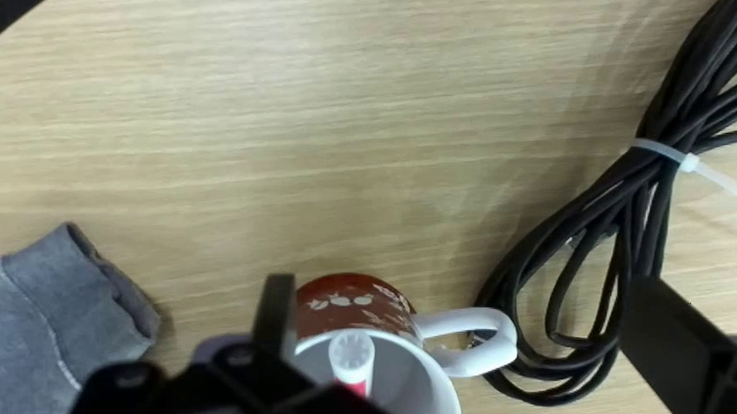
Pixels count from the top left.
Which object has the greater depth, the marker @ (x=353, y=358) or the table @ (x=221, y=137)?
The table.
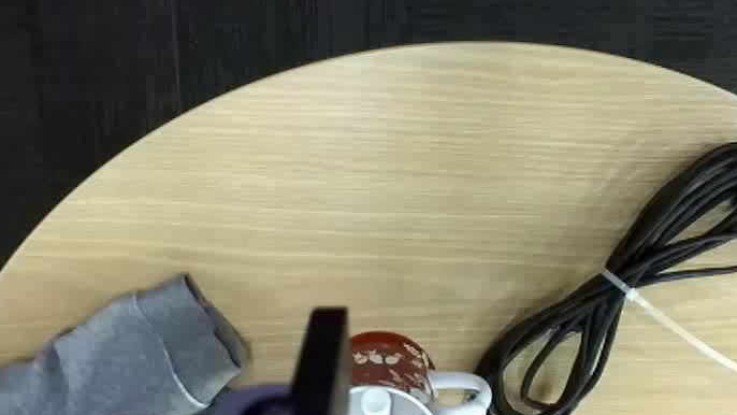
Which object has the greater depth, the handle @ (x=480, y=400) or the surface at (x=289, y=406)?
The handle @ (x=480, y=400).
